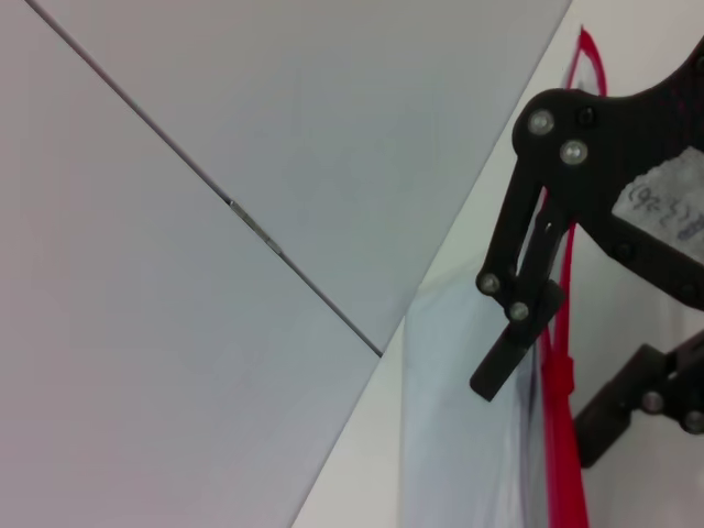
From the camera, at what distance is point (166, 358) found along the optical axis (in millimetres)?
365

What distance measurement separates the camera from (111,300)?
0.341m

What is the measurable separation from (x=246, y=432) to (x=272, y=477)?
0.127ft

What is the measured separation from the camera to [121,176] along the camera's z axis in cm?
33.9

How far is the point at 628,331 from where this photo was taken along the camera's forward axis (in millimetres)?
381

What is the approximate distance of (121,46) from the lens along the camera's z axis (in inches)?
13.11

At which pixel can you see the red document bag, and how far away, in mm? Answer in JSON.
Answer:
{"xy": [458, 429], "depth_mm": 405}

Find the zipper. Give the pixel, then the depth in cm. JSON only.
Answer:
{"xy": [569, 275], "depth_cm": 42.7}

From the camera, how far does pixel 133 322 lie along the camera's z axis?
350 mm

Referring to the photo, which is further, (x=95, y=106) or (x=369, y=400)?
(x=369, y=400)

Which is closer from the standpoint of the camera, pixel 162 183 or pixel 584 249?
pixel 162 183

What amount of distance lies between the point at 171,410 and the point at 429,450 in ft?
0.509

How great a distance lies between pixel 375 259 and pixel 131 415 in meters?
0.198

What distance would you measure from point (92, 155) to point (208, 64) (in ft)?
0.275

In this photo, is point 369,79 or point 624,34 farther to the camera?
point 624,34

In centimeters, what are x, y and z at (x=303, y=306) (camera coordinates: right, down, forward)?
(-2.7, 2.5, 43.0)

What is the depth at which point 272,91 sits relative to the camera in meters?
0.399

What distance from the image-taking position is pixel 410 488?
0.399 meters

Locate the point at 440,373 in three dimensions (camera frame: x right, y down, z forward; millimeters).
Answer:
(63, 70, 441)
